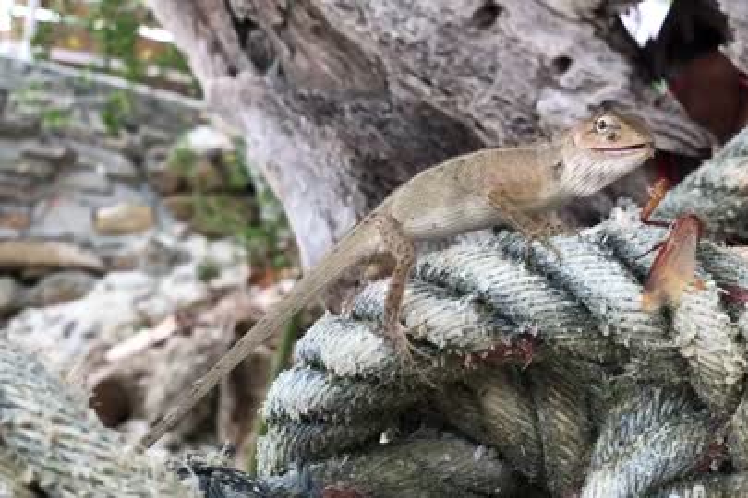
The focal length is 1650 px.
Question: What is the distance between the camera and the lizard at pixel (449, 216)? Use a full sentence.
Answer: In this image, the depth of the lizard at pixel (449, 216) is roughly 64.5cm.

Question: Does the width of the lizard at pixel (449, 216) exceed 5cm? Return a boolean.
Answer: False

